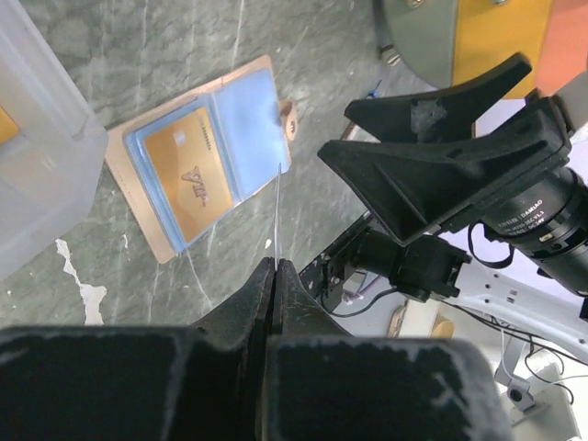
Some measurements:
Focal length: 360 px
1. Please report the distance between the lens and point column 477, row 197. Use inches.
Roughly 7.5 in from the viewpoint.
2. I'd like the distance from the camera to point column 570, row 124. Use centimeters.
18.5 cm.
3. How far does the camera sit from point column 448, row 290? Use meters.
0.454 m from the camera.
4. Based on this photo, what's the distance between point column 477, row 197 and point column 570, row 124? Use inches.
Looks like 2.4 in.
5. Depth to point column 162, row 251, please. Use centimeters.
I'd say 26.4 cm.
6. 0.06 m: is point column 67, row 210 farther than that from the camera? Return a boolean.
True
